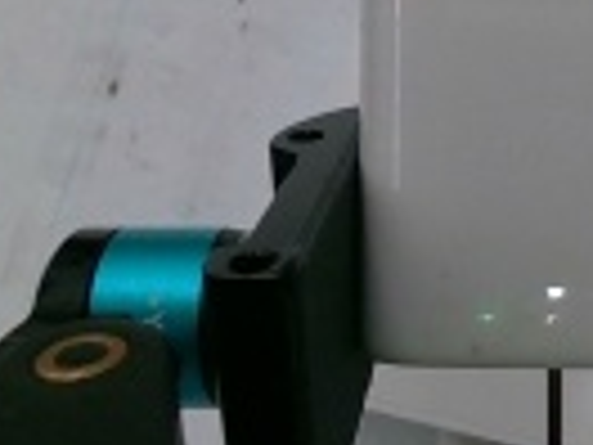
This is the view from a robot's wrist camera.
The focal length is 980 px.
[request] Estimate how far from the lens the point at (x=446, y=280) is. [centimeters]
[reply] 8.9
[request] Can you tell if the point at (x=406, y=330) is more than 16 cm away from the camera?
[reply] No.
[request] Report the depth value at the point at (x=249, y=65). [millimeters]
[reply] 264
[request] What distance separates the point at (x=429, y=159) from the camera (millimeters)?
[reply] 88
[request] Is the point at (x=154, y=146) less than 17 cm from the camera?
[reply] No.
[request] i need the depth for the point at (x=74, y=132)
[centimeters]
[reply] 28.0
